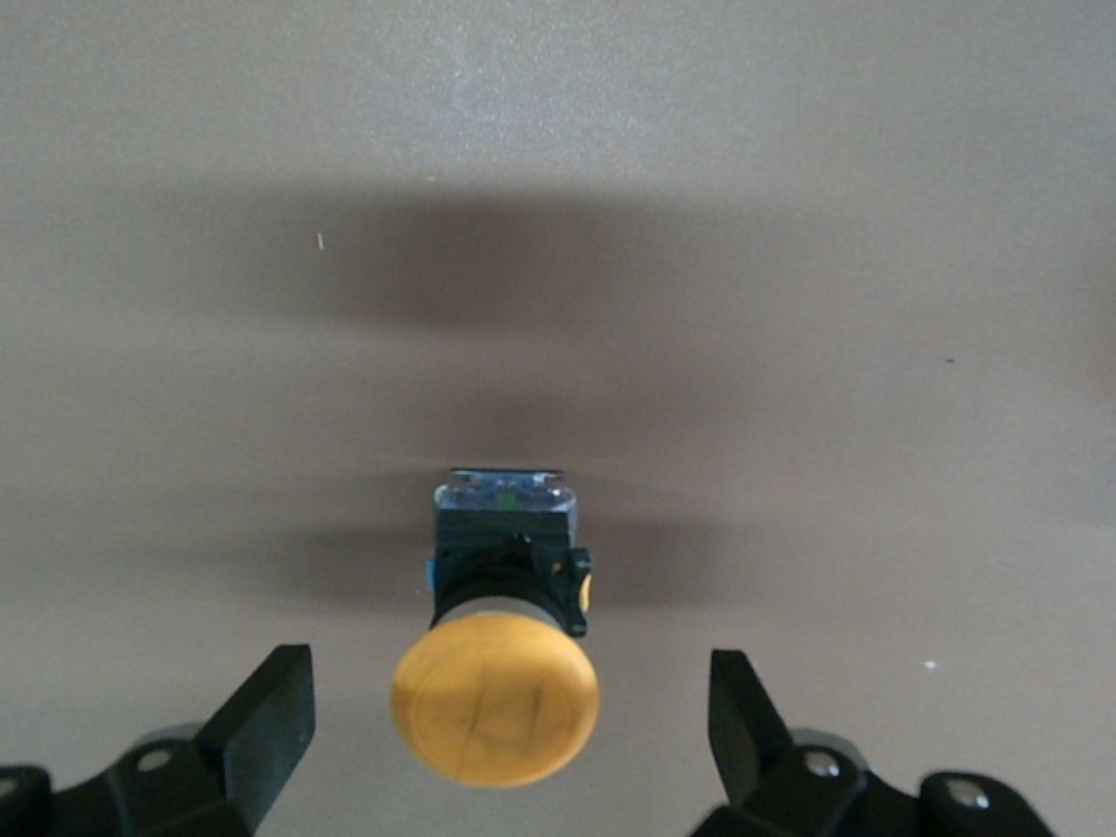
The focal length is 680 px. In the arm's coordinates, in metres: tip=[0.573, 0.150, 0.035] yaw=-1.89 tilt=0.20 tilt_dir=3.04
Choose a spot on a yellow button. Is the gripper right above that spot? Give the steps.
Yellow button: at (494, 693)
Where the gripper would land: (517, 666)
Error right in the picture ≈ -0.004 m
Error up in the picture ≈ 0.025 m (as if seen from straight overhead; perspective puts the point's pixel below the landing spot)
Picture right, in the arm's axes = (cos(yaw), sin(yaw)) = (cos(-1.89), sin(-1.89)) = (-0.314, -0.949)
Picture up, in the arm's axes = (-sin(yaw), cos(yaw)) = (0.949, -0.314)
Move = error right × picture right + error up × picture up = -0.004 × (-0.314, -0.949) + 0.025 × (0.949, -0.314) = (0.025, -0.004) m
Goal = tip + move = (0.573, 0.150) + (0.025, -0.004) = (0.598, 0.146) m
Distance to move = √(0.025² + (-0.004)²) = 0.025 m
Lined up (within 0.02 m)? 0.025 ≥ 0.02, so no
